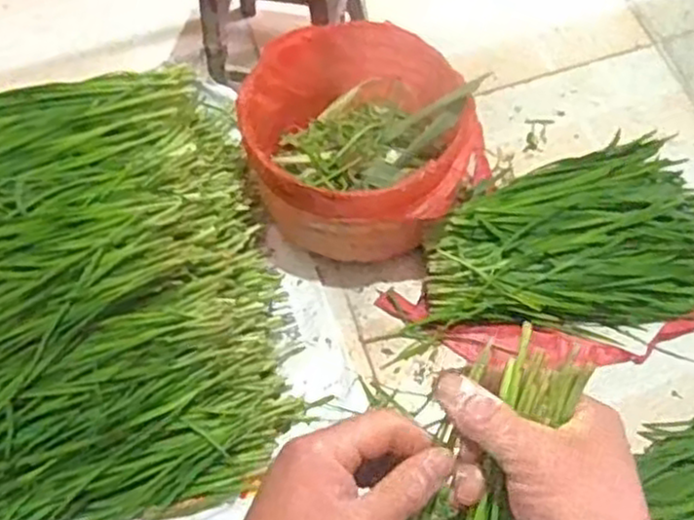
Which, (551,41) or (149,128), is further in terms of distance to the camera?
(551,41)

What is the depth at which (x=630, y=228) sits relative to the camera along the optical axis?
975mm

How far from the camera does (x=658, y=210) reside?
99.6 cm

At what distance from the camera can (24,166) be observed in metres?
1.071

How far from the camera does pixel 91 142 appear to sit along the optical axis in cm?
106.8

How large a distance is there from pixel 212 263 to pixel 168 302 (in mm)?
69

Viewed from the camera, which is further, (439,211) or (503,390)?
(439,211)

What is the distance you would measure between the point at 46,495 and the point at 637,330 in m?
0.742

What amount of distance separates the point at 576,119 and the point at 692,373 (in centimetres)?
42.1

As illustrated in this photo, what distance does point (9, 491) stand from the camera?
86.8 centimetres

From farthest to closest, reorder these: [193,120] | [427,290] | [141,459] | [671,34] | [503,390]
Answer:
[671,34] > [193,120] > [427,290] > [141,459] > [503,390]

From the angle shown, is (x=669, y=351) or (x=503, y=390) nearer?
(x=503, y=390)

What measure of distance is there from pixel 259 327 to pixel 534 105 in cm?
54.8

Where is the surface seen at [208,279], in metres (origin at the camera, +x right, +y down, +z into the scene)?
(-0.162, 0.025, 0.896)

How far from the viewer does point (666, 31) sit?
118.5 centimetres

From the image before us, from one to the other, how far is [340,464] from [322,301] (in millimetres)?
637

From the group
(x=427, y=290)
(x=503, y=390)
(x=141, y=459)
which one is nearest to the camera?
(x=503, y=390)

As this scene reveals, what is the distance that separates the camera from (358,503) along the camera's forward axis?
0.365 metres

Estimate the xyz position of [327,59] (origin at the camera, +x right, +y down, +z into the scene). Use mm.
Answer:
(-24, -271, 1033)

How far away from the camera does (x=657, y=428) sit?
87.5cm

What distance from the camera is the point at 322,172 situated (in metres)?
1.031

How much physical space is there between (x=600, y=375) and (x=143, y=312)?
56.6 cm

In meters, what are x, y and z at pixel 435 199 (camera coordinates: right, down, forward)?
(0.107, -0.073, 0.894)
